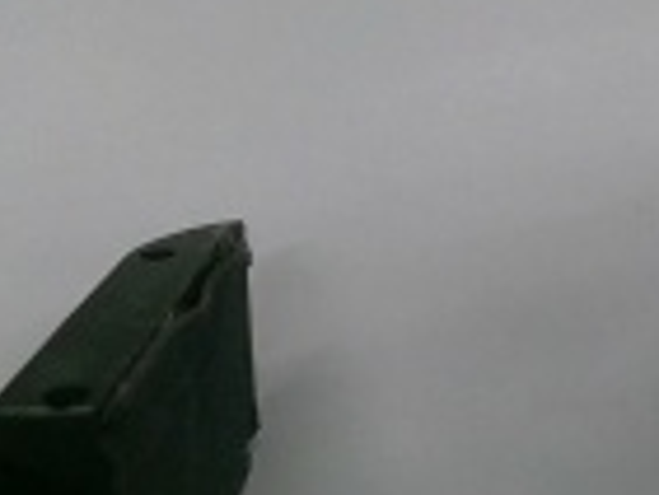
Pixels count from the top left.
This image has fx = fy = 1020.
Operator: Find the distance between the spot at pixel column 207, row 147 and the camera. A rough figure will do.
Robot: About 5 in.
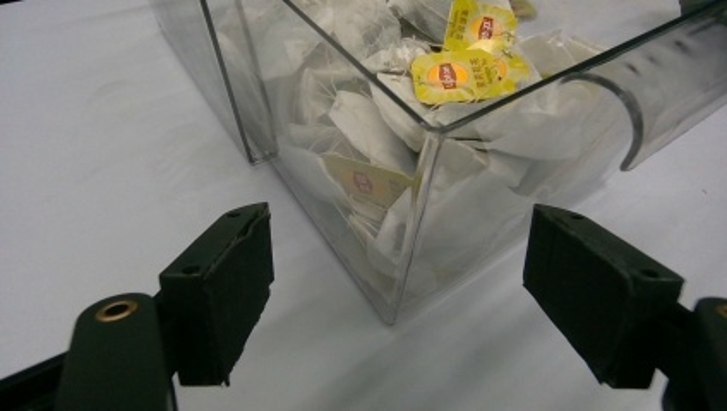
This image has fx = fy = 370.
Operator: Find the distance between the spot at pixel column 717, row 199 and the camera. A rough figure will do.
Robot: About 7 in.
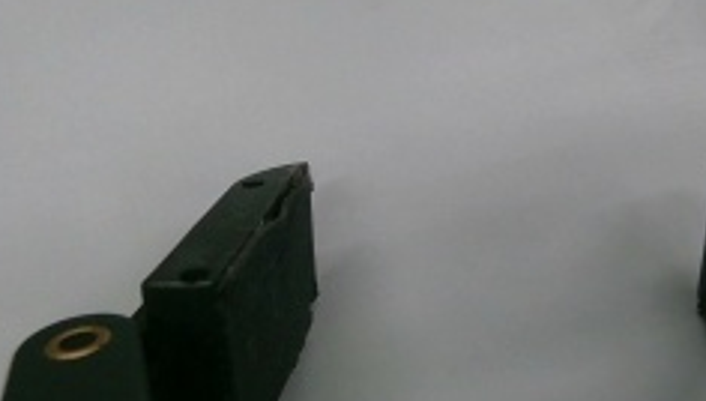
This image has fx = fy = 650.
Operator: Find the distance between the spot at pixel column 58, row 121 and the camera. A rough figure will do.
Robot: About 5 in.
